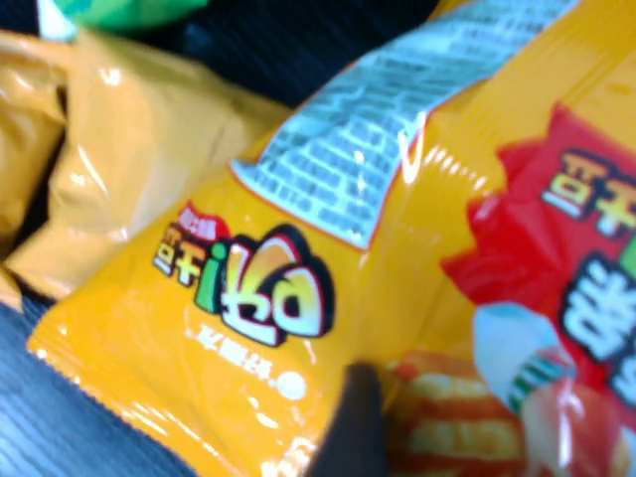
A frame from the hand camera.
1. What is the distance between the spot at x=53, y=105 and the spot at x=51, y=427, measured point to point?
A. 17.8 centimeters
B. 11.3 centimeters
B.
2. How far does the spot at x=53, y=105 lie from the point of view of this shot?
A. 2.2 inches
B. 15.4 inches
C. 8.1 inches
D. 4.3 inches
C.
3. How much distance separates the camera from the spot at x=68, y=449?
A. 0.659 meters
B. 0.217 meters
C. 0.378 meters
B.
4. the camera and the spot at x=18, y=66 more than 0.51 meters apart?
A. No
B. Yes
A.
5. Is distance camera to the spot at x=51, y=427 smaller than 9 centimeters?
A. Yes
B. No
B.
